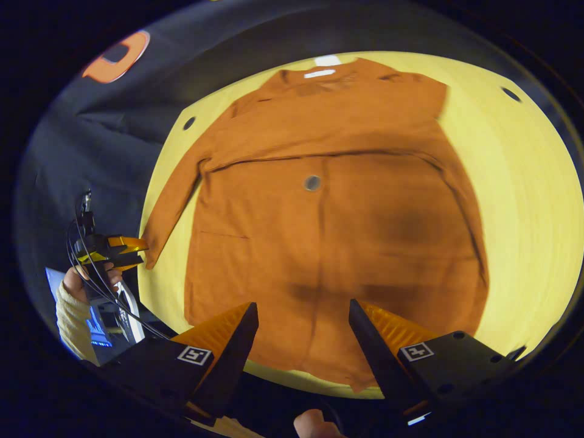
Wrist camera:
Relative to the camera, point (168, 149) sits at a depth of 0.49 metres.
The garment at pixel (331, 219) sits 0.22 metres from the camera.
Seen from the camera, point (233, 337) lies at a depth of 0.09 metres.
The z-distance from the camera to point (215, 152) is 0.33 metres.
